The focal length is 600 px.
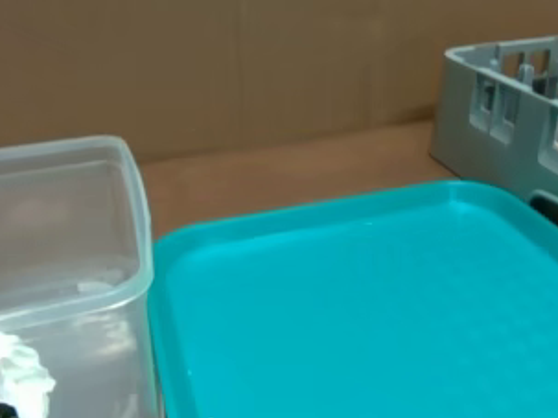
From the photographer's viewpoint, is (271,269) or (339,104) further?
(339,104)

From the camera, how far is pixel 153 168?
604 mm

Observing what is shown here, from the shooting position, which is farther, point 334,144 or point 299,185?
point 334,144

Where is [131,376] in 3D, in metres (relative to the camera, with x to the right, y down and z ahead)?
(-0.067, 0.077, 0.275)

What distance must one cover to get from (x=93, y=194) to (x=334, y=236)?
0.180 m

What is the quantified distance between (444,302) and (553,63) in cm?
35.6

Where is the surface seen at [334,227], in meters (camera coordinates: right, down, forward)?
(0.045, 0.015, 0.480)

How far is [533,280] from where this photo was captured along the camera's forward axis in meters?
0.405

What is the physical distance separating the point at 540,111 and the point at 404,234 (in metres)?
0.142

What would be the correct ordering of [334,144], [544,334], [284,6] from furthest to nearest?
[334,144], [284,6], [544,334]

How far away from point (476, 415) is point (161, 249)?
24.4cm

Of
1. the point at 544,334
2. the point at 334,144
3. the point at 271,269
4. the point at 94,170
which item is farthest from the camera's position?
the point at 334,144

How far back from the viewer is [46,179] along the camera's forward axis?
38.7cm

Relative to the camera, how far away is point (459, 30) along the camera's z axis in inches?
25.63

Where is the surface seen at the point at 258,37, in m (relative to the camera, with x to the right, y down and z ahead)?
(-0.019, -0.167, 0.593)

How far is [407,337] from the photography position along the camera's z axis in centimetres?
36.1

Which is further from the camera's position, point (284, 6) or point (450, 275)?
point (284, 6)

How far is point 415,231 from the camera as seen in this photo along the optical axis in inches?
18.45

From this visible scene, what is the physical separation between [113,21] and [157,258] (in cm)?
24.4

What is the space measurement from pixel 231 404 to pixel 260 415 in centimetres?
1.8

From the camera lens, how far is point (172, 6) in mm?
558

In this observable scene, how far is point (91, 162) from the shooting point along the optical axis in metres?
0.388

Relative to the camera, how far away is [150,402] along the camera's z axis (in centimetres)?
29.2
